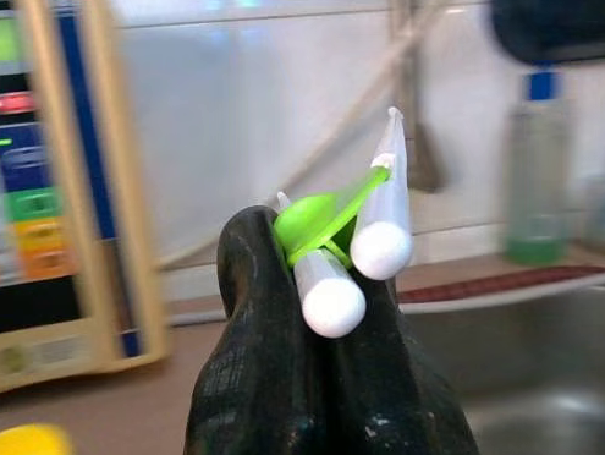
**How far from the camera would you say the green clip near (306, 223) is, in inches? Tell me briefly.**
Roughly 3.7 in.

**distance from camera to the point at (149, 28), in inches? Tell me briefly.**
Approximately 17.4 in.

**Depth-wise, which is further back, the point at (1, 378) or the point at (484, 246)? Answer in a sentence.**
The point at (484, 246), it's more distant.

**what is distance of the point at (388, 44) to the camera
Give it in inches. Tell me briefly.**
19.7 in, roughly.

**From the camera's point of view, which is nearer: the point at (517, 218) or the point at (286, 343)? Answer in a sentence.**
That would be the point at (286, 343).

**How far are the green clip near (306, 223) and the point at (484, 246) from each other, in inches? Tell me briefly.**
20.6 in

